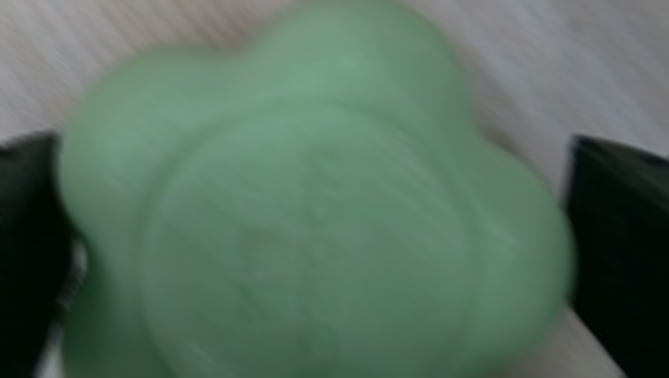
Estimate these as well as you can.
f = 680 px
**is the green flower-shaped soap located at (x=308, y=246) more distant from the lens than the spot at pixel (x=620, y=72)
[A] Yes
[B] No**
[B]

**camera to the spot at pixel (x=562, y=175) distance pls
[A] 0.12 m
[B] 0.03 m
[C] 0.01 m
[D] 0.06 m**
[A]

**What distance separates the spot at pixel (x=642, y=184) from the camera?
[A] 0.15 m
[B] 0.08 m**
[B]

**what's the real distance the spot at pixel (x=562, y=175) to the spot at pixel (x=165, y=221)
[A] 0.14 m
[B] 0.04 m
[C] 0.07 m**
[C]

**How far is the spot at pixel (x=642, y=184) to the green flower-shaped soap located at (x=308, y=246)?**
0.04 m

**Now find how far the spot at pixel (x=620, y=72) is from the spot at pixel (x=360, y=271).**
0.06 m

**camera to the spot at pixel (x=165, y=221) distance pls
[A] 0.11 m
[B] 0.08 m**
[B]

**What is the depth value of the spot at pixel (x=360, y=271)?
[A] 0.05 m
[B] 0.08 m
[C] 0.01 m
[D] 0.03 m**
[B]

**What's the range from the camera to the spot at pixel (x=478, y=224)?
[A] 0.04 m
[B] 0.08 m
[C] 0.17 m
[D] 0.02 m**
[B]

